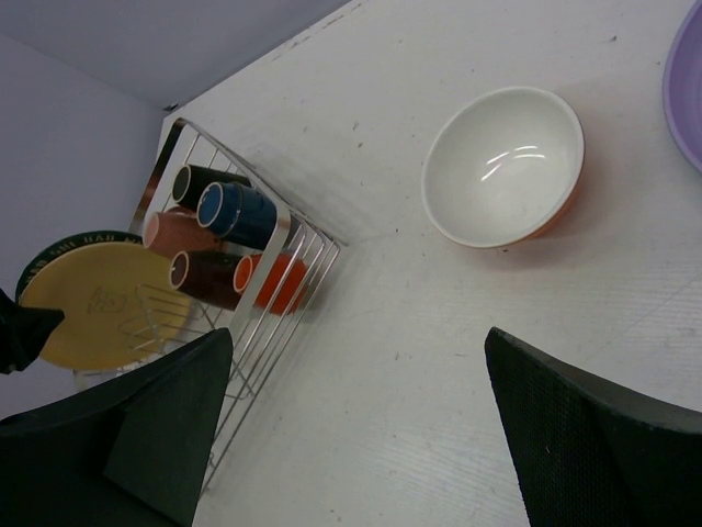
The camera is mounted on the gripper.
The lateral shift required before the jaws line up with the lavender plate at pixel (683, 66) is 19.9 centimeters right.
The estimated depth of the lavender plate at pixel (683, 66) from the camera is 26.0 centimeters.
